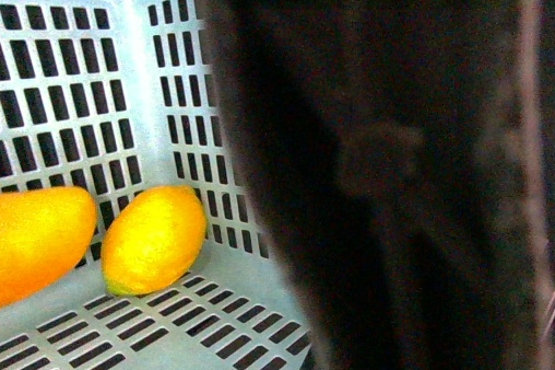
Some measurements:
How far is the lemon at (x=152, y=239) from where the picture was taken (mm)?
285 millimetres or so.
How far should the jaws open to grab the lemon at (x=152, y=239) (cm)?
About 7.1 centimetres.
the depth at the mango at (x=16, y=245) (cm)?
About 22.9 centimetres.
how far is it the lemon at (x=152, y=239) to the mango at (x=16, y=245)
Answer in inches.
Close to 3.0 inches.
